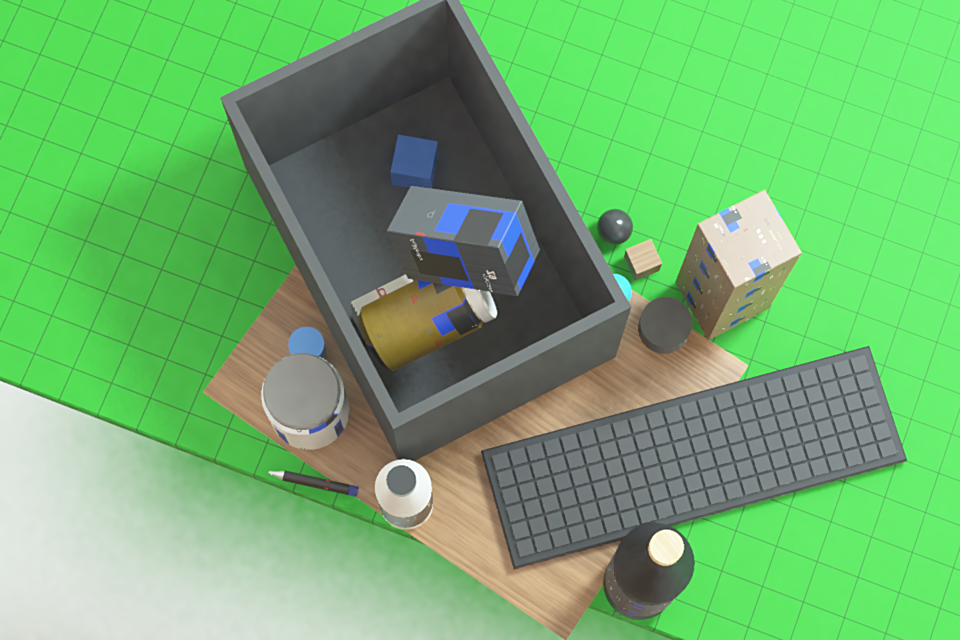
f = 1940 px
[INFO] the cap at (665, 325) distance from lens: 6.8 ft.
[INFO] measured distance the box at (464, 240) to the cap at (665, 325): 1.1 ft.
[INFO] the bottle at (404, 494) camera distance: 6.3 ft.
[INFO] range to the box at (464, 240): 6.1 ft.
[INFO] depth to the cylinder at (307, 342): 6.8 ft.
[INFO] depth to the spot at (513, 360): 6.1 ft.
